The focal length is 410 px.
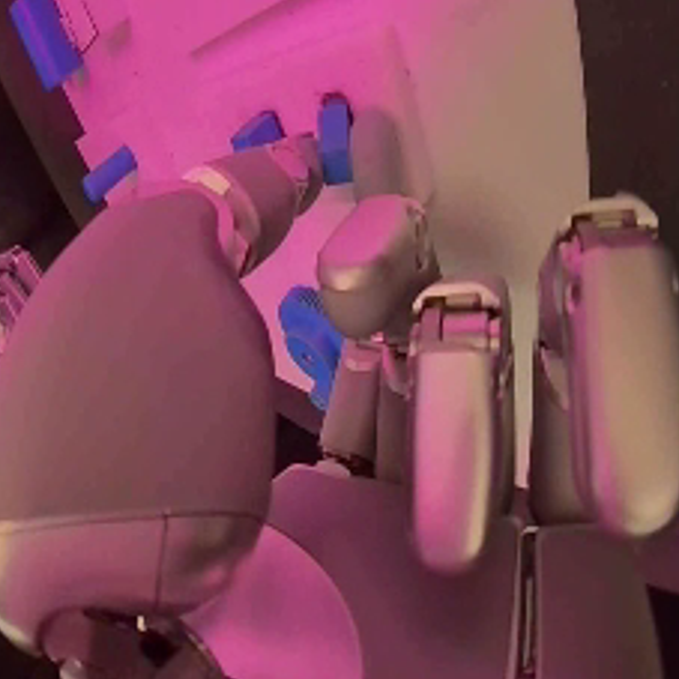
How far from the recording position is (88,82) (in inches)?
9.19

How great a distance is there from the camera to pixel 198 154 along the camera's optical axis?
0.677 ft

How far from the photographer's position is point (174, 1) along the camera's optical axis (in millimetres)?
134

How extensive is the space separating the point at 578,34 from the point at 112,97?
10.75 inches

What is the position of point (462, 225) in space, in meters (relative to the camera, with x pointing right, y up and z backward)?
(0.046, 0.032, -0.143)

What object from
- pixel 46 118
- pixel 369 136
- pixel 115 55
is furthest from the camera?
pixel 46 118

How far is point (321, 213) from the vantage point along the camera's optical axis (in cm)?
18.3

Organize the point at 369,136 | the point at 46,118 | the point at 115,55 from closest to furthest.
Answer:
the point at 369,136
the point at 115,55
the point at 46,118

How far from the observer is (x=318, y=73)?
0.124 m

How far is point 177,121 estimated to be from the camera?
200 millimetres

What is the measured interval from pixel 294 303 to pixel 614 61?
18.2 cm

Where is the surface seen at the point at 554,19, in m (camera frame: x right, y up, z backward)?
(0.058, 0.063, -0.083)

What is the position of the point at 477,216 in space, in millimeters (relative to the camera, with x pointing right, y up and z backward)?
(49, 34, -137)

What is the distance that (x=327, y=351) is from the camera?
0.738 feet

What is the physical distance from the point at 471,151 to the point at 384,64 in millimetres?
36

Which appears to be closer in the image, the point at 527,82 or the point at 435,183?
the point at 527,82

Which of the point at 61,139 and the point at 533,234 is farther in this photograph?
the point at 61,139

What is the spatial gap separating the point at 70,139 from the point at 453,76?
42.2cm

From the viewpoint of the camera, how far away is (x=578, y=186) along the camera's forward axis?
10.8 cm

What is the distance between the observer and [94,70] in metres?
0.219

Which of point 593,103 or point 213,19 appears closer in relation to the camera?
point 593,103

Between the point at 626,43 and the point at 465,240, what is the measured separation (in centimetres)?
8.0

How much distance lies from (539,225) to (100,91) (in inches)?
11.15
